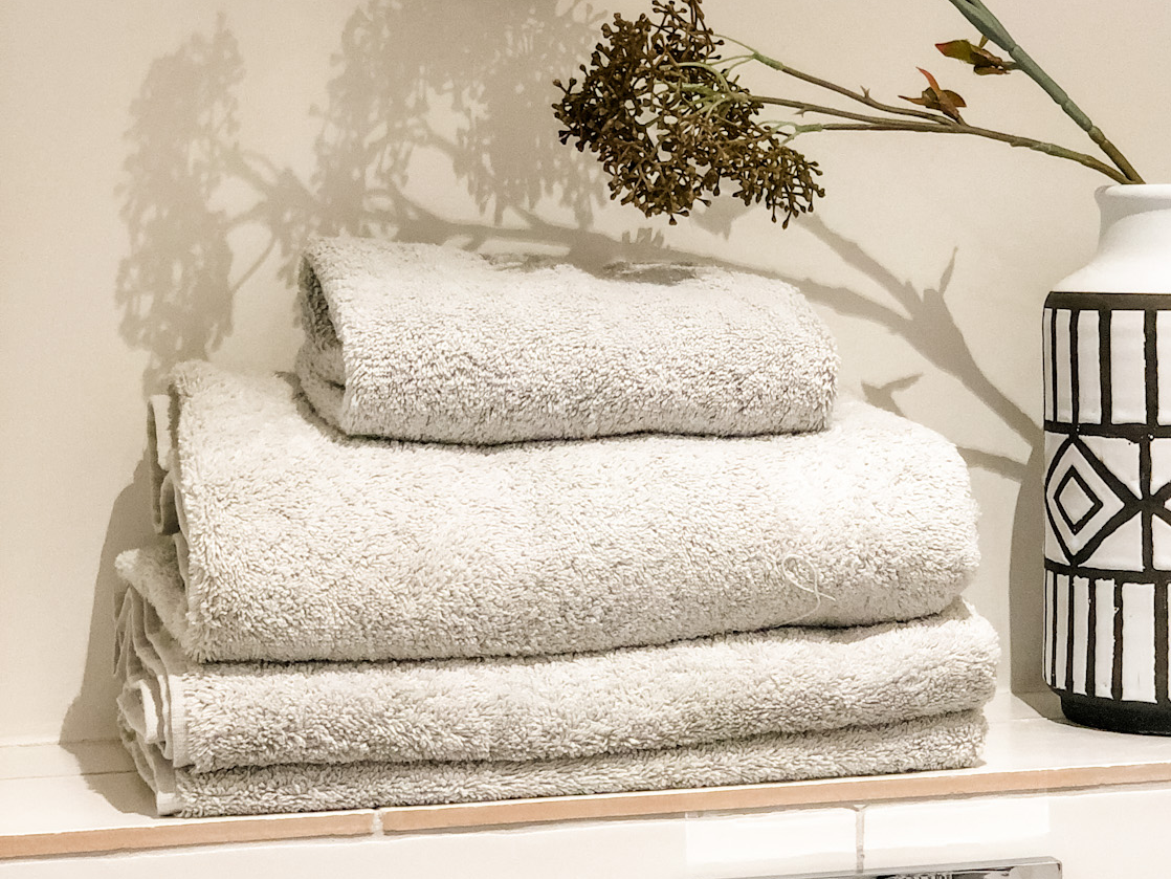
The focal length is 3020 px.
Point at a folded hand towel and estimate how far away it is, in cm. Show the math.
Location: (530, 689)
Endpoints: (125, 697), (994, 683)
Apparent size = √((994 − 125)² + (697 − 683)²) = 869 px
Physical size ≈ 28.2 cm
Depth = focal length × physical size ÷ apparent size = 3020 × 28.2 ÷ 869 = 98.0 cm
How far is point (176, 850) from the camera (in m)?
0.956
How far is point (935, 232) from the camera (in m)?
1.177
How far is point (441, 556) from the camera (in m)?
0.960
